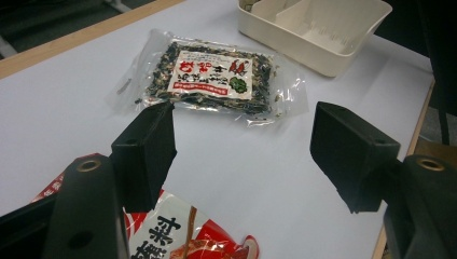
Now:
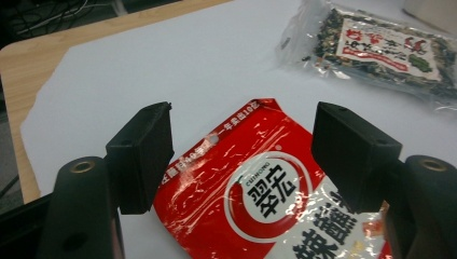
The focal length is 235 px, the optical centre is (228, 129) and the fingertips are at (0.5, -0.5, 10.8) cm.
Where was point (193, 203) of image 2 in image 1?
out of view
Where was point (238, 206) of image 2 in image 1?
out of view
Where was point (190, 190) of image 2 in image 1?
out of view
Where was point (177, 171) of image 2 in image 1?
out of view
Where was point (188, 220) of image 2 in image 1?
out of view
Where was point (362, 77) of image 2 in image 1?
[190, 108]
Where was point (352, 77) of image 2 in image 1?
[183, 109]
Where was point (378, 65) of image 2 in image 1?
[201, 95]
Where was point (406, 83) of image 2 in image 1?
[224, 107]
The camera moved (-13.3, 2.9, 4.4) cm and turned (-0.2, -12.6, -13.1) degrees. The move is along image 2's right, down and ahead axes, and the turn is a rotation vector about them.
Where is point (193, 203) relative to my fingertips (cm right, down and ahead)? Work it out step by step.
In image 1: out of view, so can't triangulate
Depth by eye ≈ 18.1 cm
Right of the camera = (x − centre x) × depth ÷ focal length = (193 − 228) × 18.1 ÷ 235 = -2.7 cm
Down from the camera = (y − centre y) × depth ÷ focal length = (203 − 129) × 18.1 ÷ 235 = 5.7 cm
Offset = (right, down, depth) − fingertips = (-2.7, 5.7, 18.1) − (0.5, -0.5, 10.8) = (-3.2, 6.2, 7.3) cm
Is that point where the fingertips would close? no
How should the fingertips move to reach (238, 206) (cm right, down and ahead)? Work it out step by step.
In image 1: out of view, so can't triangulate
Depth by eye ≈ 18.5 cm
Right of the camera = (x − centre x) × depth ÷ focal length = (238 − 228) × 18.5 ÷ 235 = 0.8 cm
Down from the camera = (y − centre y) × depth ÷ focal length = (206 − 129) × 18.5 ÷ 235 = 6.1 cm
Offset = (right, down, depth) − fingertips = (0.8, 6.1, 18.5) − (0.5, -0.5, 10.8) = (0.3, 6.6, 7.7) cm
Is that point where the fingertips would close? no
